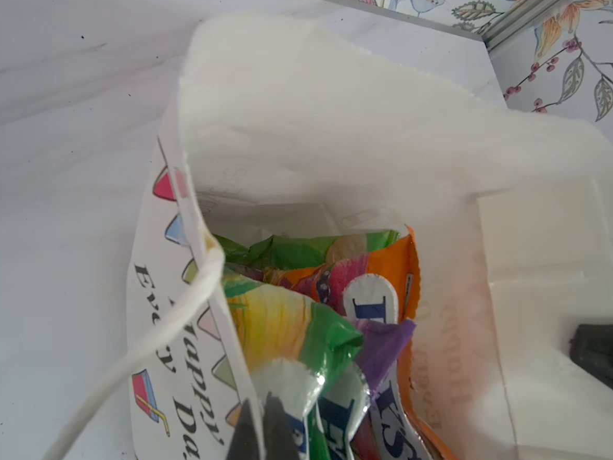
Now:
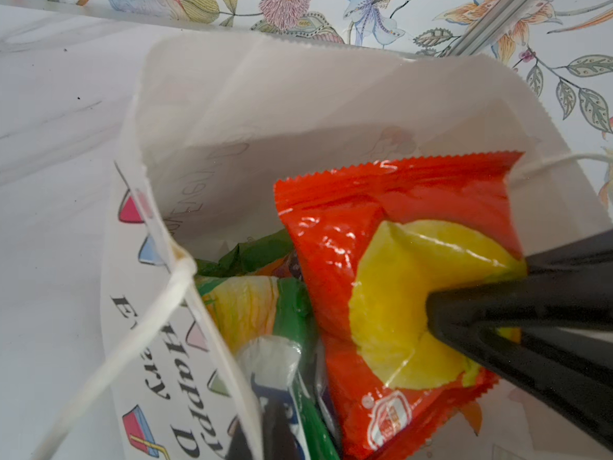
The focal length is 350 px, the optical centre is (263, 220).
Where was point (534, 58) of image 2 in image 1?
[578, 49]
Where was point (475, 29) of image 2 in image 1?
[521, 7]
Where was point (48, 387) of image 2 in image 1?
[33, 341]
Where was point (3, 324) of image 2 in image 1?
out of view
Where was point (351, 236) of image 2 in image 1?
moved
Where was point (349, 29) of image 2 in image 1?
out of view
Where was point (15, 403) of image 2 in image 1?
[0, 353]
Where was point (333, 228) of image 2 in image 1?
moved
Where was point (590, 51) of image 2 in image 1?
out of view
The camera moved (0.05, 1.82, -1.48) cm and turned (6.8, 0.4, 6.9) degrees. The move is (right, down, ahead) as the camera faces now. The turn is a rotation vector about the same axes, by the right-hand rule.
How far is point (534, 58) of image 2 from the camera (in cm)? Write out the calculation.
Match in image 1: (578, 49)
Lens distortion: small, but non-square pixels can throw off triangulation
Estimated depth ≈ 68.9 cm
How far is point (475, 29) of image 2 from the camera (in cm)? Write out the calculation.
Match in image 1: (521, 7)
Lens distortion: small, but non-square pixels can throw off triangulation
Estimated depth ≈ 74.8 cm
